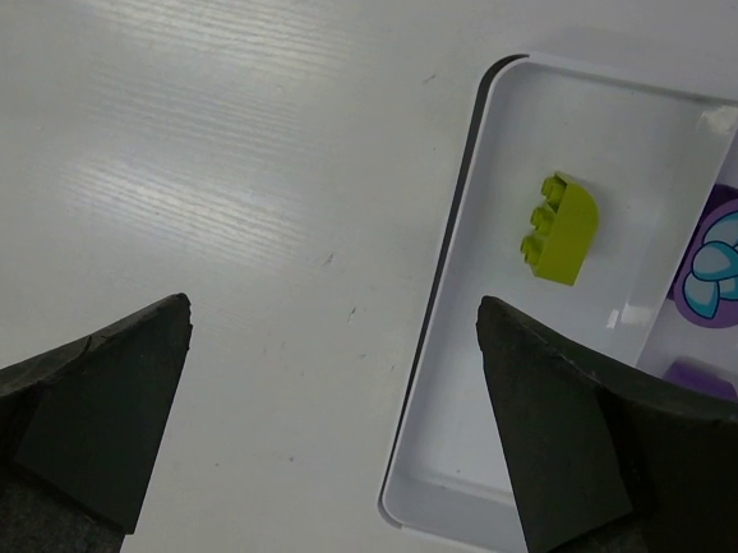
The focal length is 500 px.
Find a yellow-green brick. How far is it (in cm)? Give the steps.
Position in the image: (564, 221)
Opposite edges: (544, 277), (578, 184)
Size in the image = √((578 − 544)² + (277 − 184)²) = 99 px
True size ≈ 4.6 cm
Distance from the camera = focal length × true size ÷ size in the image = 500 × 4.6 ÷ 99 = 23.2 cm
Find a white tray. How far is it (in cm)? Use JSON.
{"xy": [644, 141], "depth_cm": 24.3}
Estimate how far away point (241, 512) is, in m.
0.371
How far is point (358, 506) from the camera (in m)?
0.348
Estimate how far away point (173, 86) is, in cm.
28.1
